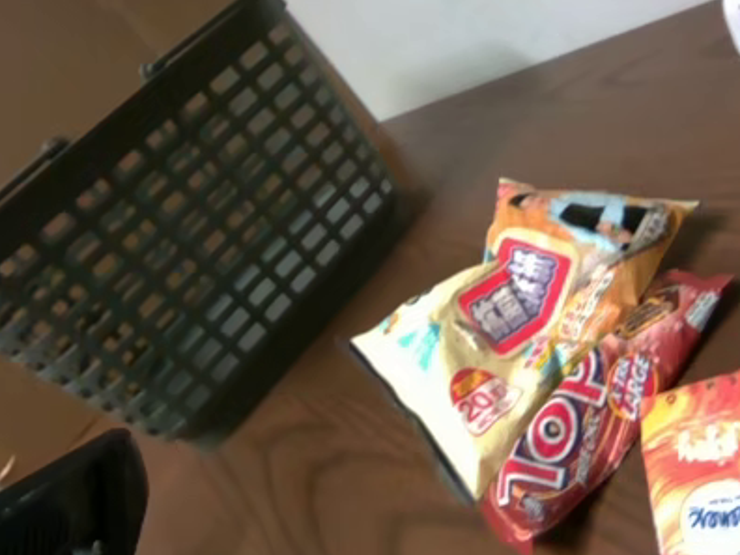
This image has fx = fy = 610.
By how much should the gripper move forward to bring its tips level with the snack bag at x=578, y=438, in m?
0.153 meters
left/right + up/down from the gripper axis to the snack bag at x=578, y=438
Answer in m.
right by 0.068 meters / down by 0.131 meters
